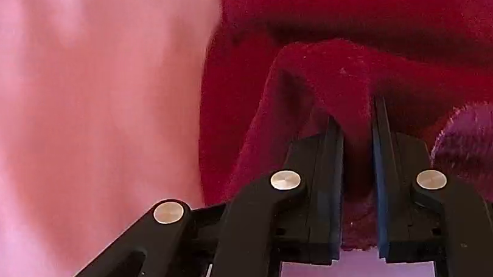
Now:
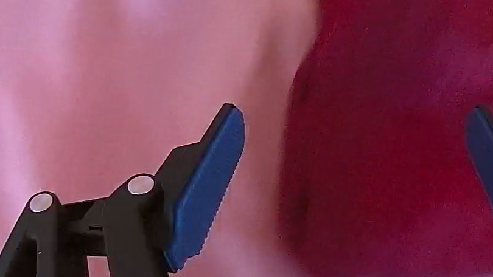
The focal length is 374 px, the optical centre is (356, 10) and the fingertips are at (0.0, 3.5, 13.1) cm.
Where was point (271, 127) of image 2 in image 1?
[190, 97]
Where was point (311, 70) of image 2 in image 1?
[220, 44]
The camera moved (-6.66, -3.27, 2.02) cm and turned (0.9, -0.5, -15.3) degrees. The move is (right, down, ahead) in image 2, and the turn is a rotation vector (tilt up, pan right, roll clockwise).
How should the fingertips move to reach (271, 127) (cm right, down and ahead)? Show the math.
Same point in image 1: (190, 97)
Lens distortion: too large to triangulate
Depth ~ 19.0 cm
Right of the camera ~ -4.6 cm
Down from the camera ~ 6.3 cm
Offset = (right, down, depth) - fingertips = (-4.6, 6.3, 19.0) - (0.0, 3.5, 13.1) = (-4.6, 2.8, 5.9) cm
Would the fingertips close on that exact spot? no
